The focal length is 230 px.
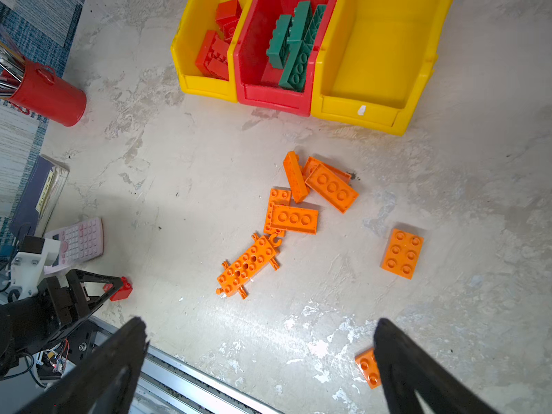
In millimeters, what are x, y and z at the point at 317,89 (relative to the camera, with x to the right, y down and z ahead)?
(52, -141, 302)

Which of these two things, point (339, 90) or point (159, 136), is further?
point (159, 136)

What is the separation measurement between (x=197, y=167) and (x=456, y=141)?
0.38 meters

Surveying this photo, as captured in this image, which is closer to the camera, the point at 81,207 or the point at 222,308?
the point at 222,308

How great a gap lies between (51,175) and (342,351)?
2.206ft

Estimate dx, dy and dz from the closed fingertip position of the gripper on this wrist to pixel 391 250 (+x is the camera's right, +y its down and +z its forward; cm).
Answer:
(14.2, -0.2, 19.0)

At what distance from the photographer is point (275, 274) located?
339mm

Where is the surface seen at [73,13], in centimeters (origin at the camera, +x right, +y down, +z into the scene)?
(-58.4, -52.1, 62.3)

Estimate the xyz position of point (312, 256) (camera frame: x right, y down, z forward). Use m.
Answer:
(0.049, 0.065, 0.329)

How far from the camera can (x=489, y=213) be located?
0.28 metres

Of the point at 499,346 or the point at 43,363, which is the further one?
the point at 43,363

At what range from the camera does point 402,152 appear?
31.9 cm

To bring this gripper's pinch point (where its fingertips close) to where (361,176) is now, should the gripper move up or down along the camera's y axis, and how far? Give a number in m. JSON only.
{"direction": "up", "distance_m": 0.088}

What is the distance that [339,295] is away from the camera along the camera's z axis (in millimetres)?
313

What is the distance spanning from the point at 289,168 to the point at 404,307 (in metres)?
0.22

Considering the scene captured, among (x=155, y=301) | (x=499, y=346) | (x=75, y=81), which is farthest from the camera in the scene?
(x=75, y=81)

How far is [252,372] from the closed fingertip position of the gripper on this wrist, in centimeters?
28.9

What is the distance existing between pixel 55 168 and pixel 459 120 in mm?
748

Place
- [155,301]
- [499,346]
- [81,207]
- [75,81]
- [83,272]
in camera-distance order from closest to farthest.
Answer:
1. [499,346]
2. [83,272]
3. [155,301]
4. [81,207]
5. [75,81]

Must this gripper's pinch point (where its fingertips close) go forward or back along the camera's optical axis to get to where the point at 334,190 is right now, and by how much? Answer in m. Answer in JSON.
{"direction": "forward", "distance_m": 0.218}

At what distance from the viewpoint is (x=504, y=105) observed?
296mm

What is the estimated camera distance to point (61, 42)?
23.98 inches

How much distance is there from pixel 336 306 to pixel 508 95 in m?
0.32

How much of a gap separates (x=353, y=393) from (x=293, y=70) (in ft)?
1.36

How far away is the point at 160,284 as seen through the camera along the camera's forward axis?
1.281ft

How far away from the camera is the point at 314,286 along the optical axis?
32.3cm

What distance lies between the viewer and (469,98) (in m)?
0.31
